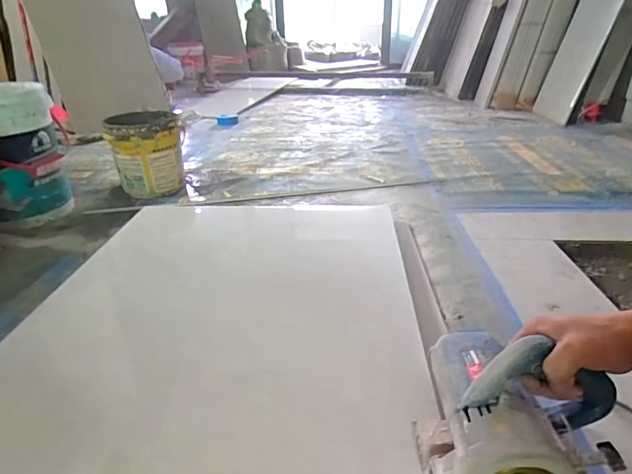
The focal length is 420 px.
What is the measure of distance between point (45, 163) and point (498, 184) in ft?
4.633

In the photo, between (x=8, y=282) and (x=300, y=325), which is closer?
(x=300, y=325)

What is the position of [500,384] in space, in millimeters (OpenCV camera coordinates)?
(193, 155, 440)

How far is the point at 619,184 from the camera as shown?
140.3 centimetres

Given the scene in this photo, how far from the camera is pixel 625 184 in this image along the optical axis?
4.619 ft

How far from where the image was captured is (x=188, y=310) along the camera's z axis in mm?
761

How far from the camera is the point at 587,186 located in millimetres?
1412

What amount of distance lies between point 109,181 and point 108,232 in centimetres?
43.6

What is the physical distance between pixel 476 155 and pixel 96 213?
1429 mm

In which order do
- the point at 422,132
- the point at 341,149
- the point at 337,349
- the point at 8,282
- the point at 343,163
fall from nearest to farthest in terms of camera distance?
the point at 337,349
the point at 8,282
the point at 343,163
the point at 341,149
the point at 422,132

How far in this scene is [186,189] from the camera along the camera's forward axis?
1.443 m

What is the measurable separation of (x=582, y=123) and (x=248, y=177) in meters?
1.734

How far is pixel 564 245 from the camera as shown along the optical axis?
1082 millimetres

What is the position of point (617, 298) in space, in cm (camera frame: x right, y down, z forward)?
(67.4, 13.7, 94.1)

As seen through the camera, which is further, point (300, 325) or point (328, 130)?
point (328, 130)

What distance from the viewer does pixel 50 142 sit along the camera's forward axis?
1.196 metres

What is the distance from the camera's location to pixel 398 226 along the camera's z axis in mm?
1151

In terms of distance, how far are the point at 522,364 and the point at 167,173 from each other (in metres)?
1.230

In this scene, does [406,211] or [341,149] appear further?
[341,149]

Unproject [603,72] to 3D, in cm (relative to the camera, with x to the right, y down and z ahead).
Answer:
(138.1, -79.4, 202.3)

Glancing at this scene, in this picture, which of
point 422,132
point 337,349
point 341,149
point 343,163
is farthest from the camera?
point 422,132

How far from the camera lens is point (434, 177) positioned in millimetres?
1501

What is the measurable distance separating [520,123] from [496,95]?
449 mm
